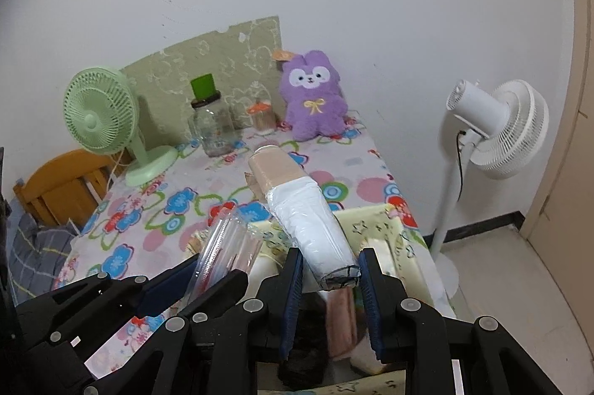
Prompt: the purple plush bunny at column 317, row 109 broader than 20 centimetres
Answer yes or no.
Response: No.

